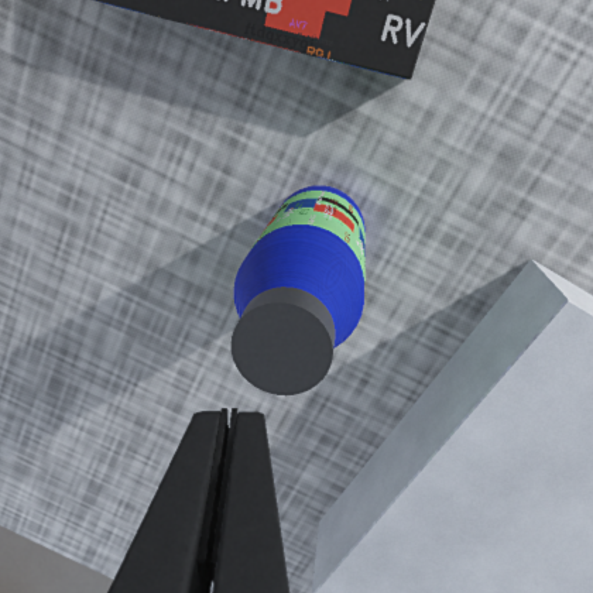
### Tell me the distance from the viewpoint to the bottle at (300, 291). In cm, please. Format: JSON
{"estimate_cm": 16.8}

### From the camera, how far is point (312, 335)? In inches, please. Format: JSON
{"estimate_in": 6.3}

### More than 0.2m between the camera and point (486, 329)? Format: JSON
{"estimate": true}

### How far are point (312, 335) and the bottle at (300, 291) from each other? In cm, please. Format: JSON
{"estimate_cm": 1.5}

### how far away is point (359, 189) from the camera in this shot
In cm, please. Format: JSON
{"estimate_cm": 28.3}

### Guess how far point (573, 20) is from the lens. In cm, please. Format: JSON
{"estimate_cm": 24.7}

